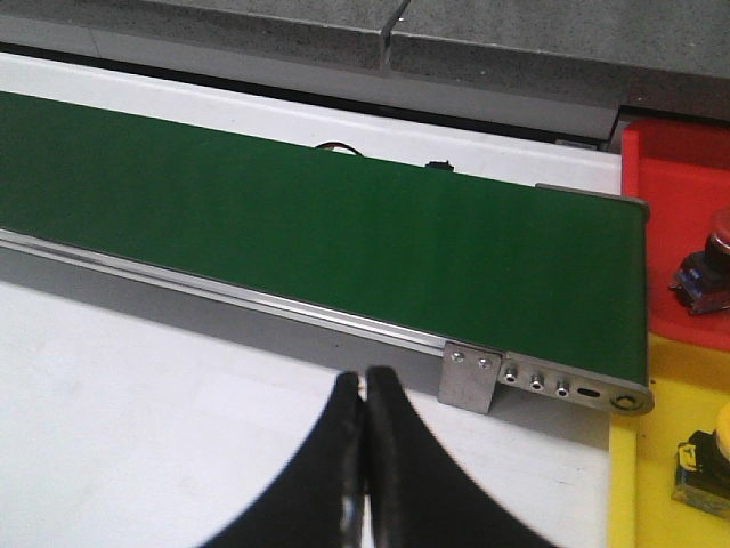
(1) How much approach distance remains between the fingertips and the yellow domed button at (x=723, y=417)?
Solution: 14.3 centimeters forward.
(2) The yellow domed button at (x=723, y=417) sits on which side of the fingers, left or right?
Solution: Right!
